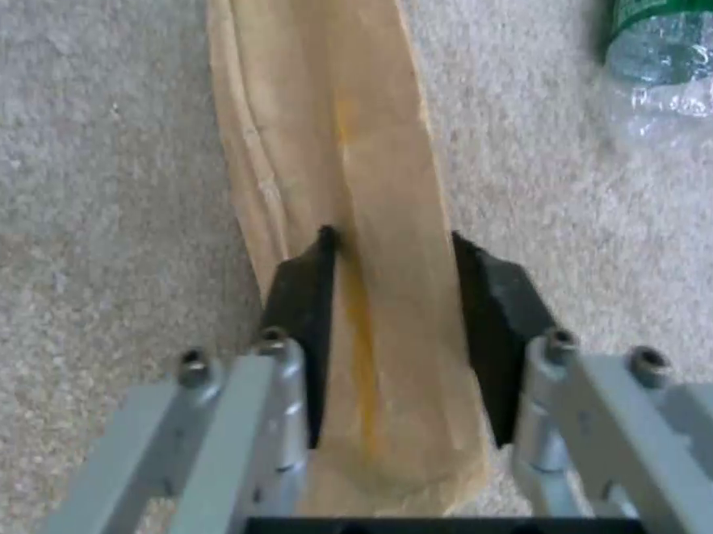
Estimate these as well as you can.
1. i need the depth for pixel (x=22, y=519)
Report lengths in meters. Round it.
0.14 meters
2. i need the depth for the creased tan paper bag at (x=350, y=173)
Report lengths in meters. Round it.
0.13 meters
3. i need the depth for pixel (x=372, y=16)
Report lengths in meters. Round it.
0.12 meters
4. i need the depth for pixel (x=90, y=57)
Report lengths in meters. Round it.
0.14 meters
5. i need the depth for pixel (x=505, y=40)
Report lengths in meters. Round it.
0.20 meters
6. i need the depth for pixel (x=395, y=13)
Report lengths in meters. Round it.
0.12 meters
